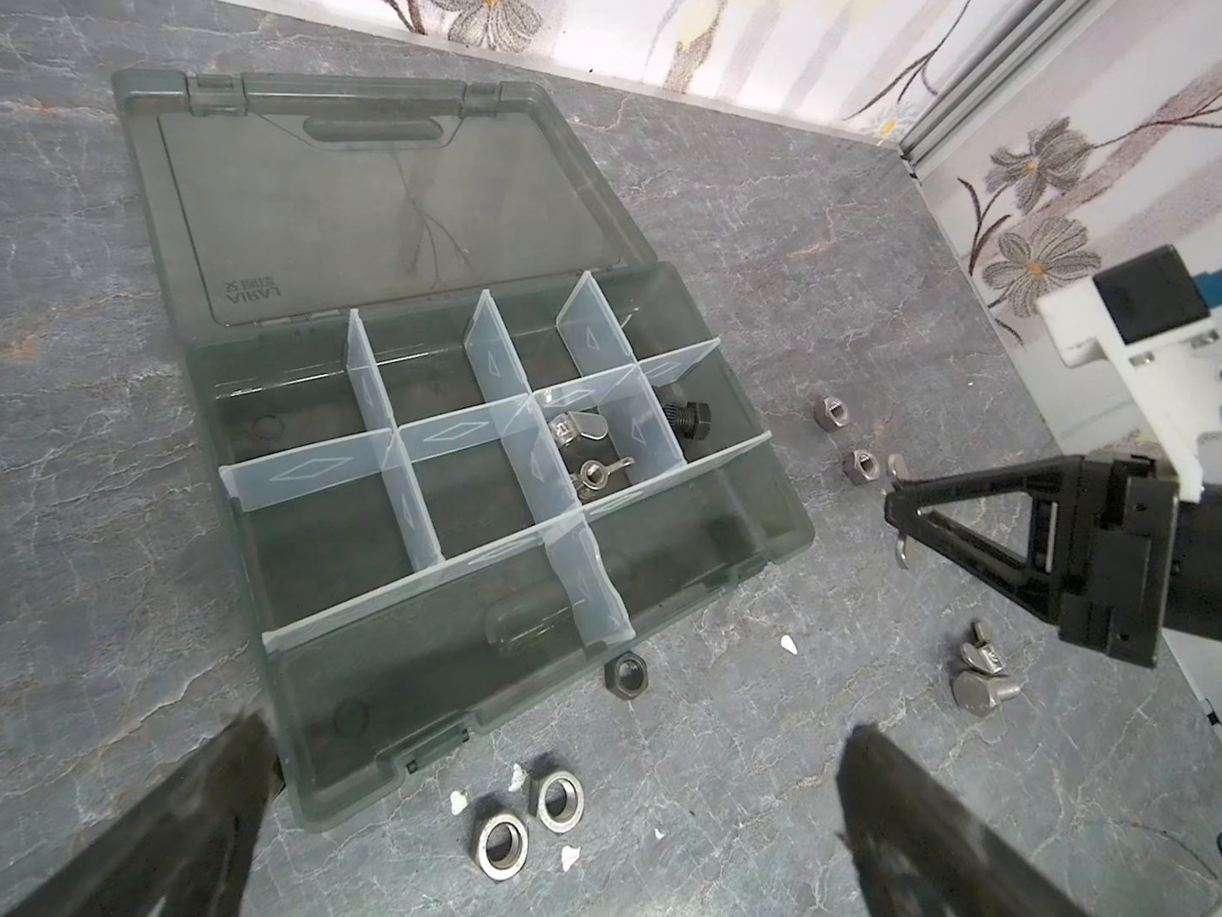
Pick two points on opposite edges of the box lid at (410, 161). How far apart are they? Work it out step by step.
Actual size: about 30.4 cm
Endpoints: (148, 208), (572, 133)
Size in the image = sqrt((572 - 148)^2 + (208 - 133)^2) = 431 px
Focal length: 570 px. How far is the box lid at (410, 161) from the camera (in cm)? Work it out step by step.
Distance = focal length * actual size / size in the image = 570 * 30.4 / 431 = 40.2 cm
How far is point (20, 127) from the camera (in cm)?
31.7
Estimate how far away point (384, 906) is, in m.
0.239
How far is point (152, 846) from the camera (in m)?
0.068
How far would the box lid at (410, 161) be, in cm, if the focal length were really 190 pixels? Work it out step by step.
Distance = focal length * actual size / size in the image = 190 * 30.4 / 431 = 13.4 cm
